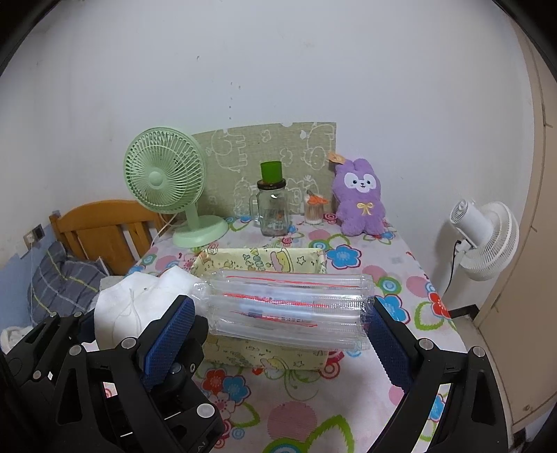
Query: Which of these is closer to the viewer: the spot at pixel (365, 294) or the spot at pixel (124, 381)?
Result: The spot at pixel (124, 381) is nearer the lens.
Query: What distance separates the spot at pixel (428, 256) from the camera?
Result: Roughly 72.0 centimeters from the viewpoint.
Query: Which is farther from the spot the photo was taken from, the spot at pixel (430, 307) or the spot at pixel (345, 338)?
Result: That's the spot at pixel (430, 307).
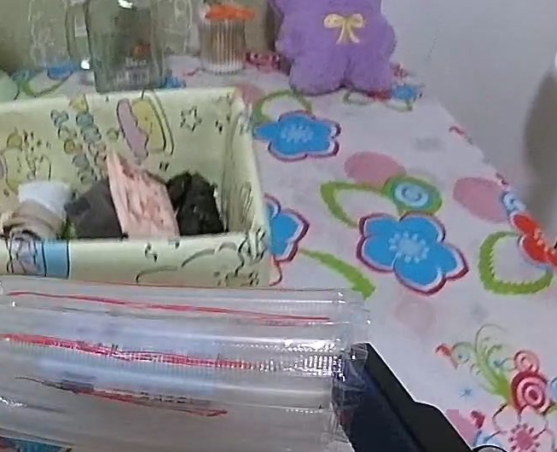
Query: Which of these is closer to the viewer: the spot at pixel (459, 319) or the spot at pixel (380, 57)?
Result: The spot at pixel (459, 319) is nearer the lens.
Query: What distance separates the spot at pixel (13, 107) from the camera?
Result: Roughly 30.3 centimeters from the viewpoint.
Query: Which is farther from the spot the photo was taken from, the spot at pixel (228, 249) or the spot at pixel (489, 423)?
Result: That's the spot at pixel (489, 423).
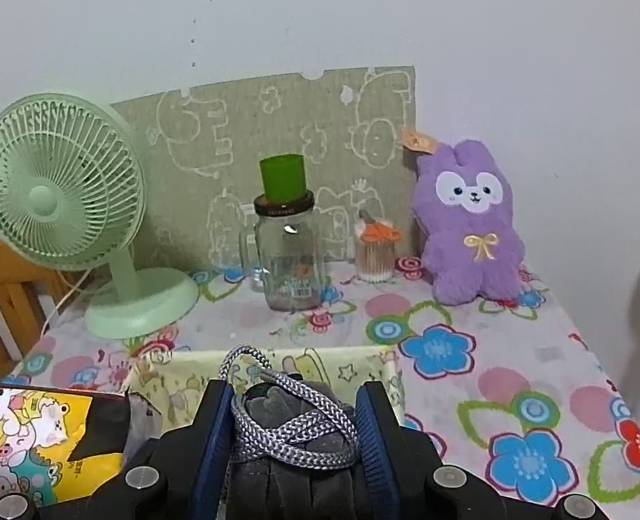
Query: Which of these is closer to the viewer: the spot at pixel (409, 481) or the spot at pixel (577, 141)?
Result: The spot at pixel (409, 481) is nearer the lens.
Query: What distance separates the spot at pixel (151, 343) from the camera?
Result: Roughly 50.7 centimeters from the viewpoint.
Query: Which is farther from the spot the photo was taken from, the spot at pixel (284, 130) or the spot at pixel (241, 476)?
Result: That's the spot at pixel (284, 130).
